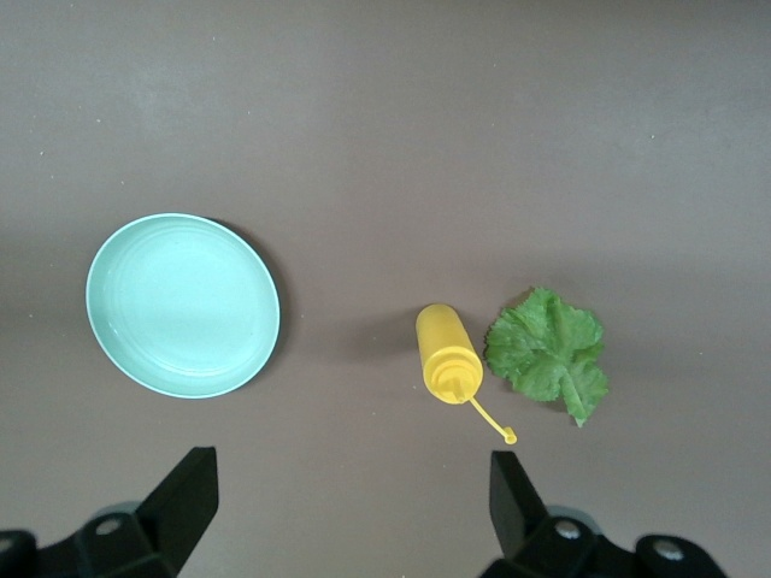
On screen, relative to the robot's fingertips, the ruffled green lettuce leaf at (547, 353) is higher.
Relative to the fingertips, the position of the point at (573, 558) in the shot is lower.
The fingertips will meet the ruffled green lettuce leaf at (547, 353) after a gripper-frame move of 0.185 m right, 0.047 m down and 0.333 m forward.
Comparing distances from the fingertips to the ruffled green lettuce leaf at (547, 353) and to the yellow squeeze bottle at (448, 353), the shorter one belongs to the yellow squeeze bottle.
